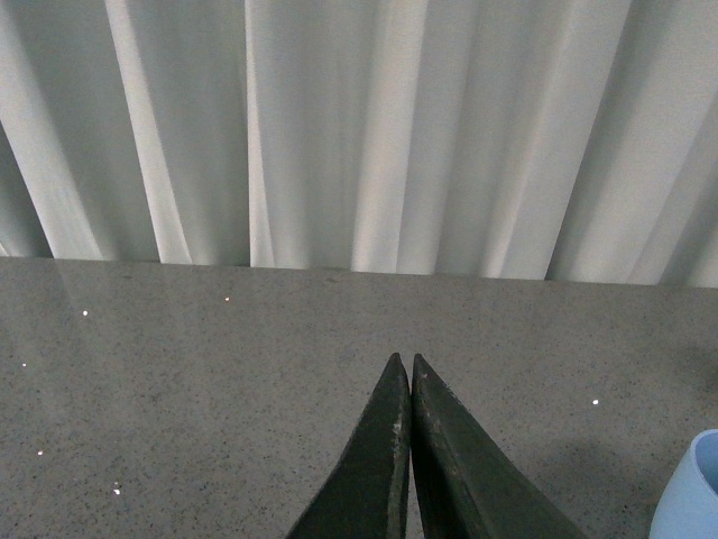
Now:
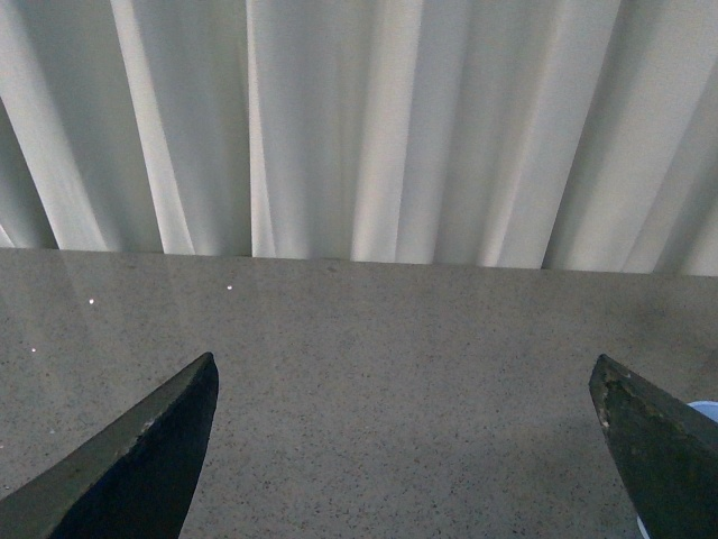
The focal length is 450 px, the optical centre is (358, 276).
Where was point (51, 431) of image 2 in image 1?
[39, 452]
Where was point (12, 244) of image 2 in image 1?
[6, 252]
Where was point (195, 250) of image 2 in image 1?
[192, 260]
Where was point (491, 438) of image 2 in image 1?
hidden
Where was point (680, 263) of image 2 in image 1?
[686, 274]
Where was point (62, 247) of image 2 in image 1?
[56, 256]
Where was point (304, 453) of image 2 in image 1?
[302, 476]
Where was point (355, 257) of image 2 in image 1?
[355, 267]
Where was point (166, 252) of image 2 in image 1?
[163, 261]
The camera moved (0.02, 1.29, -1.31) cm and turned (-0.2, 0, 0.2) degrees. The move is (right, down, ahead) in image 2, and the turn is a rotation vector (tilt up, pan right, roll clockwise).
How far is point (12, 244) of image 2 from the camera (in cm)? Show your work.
In image 1: (6, 252)
Lens distortion: small
With the camera's turn undone = (6, 252) rotated by (0.2, 0, -0.2) degrees = (6, 252)
Parallax in y = 252 - 244 = 8 px, too small to triangulate
Depth ≈ 67.4 cm
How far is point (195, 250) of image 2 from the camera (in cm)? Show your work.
In image 1: (192, 260)
Lens distortion: small
With the camera's turn undone = (192, 260) rotated by (0.2, 0, -0.2) degrees = (192, 259)
Parallax in y = 259 - 250 = 9 px, too small to triangulate
Depth ≈ 65.2 cm
